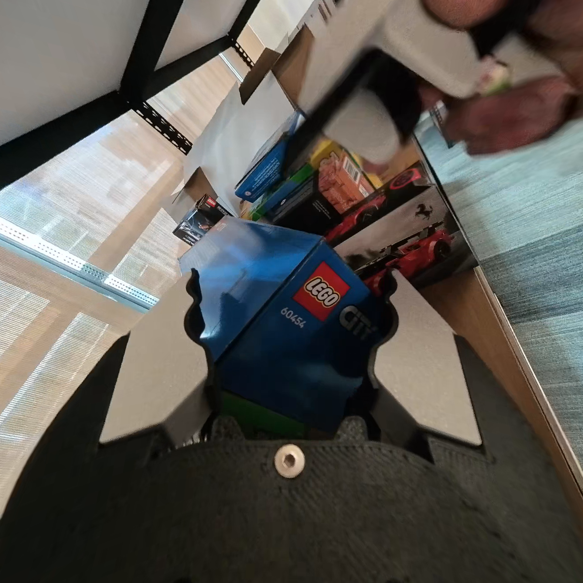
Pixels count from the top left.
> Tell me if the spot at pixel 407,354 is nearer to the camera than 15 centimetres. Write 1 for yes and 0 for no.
1
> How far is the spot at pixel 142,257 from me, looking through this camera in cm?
~67.3 centimetres
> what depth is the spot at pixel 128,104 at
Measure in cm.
~76.6 centimetres
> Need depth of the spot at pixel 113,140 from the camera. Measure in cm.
~71.6 centimetres
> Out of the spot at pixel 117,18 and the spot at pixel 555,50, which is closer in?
The spot at pixel 555,50
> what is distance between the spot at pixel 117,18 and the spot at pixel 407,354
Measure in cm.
~89.3 centimetres
